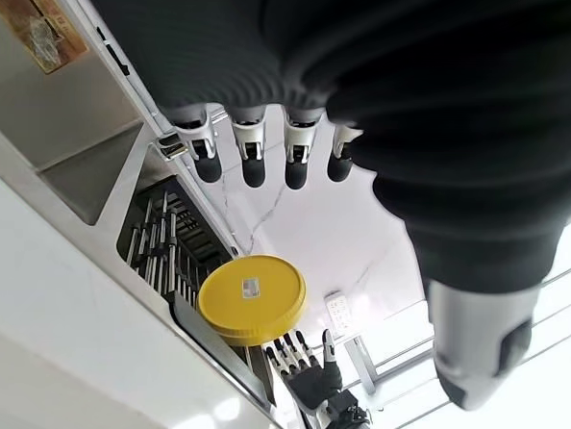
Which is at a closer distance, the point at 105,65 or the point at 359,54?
the point at 359,54

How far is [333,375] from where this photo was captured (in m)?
0.450

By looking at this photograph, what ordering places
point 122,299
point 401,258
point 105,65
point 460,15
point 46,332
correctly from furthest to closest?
point 401,258
point 105,65
point 122,299
point 46,332
point 460,15

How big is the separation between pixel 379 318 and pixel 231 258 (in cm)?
79.0

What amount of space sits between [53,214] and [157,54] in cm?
14.3

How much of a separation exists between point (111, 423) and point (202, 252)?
0.445m

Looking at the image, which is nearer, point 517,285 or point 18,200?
point 517,285

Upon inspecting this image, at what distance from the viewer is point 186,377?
23.2 cm

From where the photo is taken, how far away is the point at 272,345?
0.472 m

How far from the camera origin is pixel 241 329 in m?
0.426

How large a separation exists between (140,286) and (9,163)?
0.111 metres

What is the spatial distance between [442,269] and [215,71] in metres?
0.070

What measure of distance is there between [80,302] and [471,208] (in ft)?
0.626

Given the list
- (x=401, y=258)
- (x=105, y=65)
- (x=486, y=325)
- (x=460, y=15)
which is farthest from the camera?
(x=401, y=258)

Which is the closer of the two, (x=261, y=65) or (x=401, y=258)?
(x=261, y=65)

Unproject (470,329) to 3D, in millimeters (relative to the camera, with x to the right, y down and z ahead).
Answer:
(44, 27, 69)

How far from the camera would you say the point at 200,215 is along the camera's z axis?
57.5 cm

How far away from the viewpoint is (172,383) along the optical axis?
0.214 m

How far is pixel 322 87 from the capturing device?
0.207 feet

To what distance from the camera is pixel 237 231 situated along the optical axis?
796 millimetres

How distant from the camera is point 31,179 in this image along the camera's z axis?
0.167 metres

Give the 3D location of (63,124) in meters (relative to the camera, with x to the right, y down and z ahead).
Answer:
(-0.340, -0.137, 0.487)

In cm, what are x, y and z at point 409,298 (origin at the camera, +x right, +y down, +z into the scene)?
(48.8, 33.2, 114.9)
